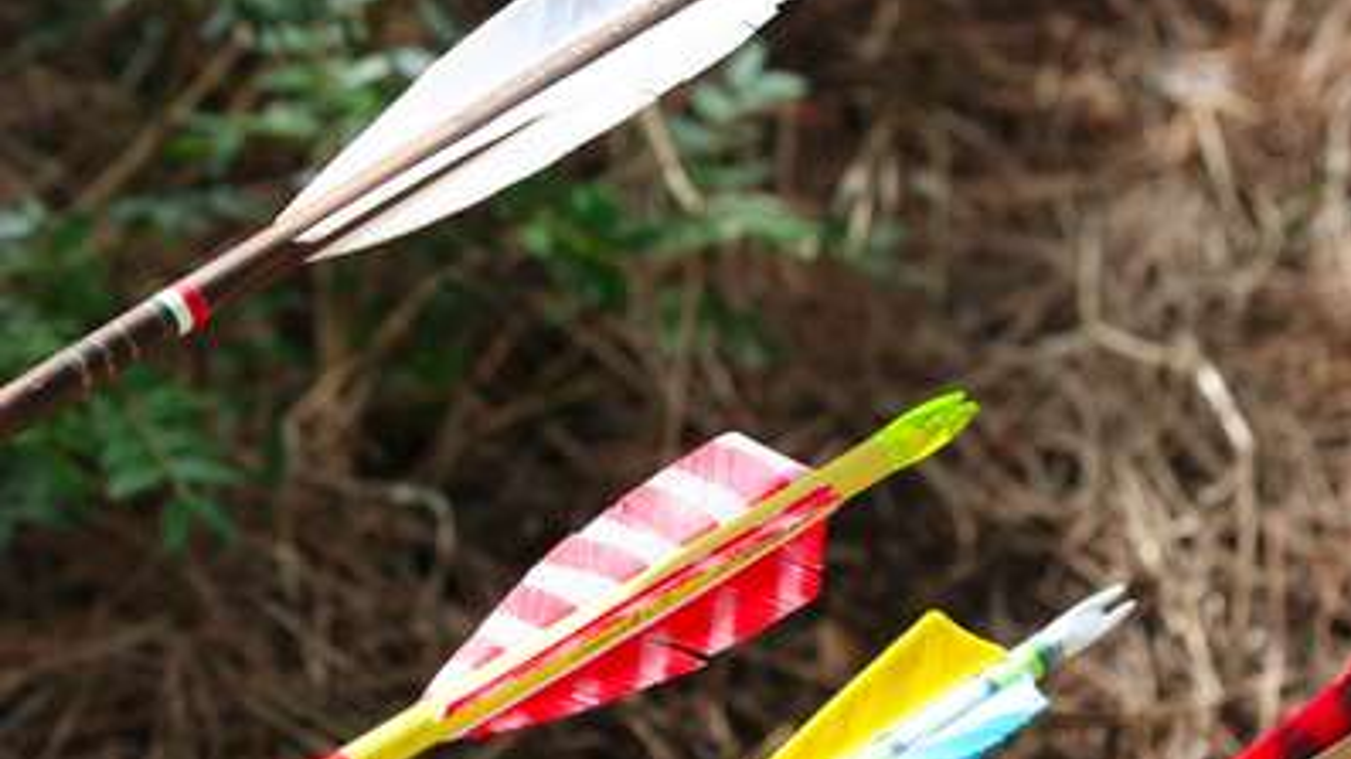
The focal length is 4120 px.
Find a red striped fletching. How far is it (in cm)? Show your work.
Pixel: (631, 556)
Edges: (447, 709), (828, 491)
Apparent size = √((828 - 447)² + (709 - 491)²) = 439 px
Actual size ≈ 10.2 cm
Distance = focal length × actual size / apparent size = 4120 × 10.2 / 439 = 95.7 cm
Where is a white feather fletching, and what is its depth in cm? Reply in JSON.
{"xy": [593, 100], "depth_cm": 96.5}
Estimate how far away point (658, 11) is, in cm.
97.6
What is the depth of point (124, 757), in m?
1.259
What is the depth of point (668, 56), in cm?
97.1
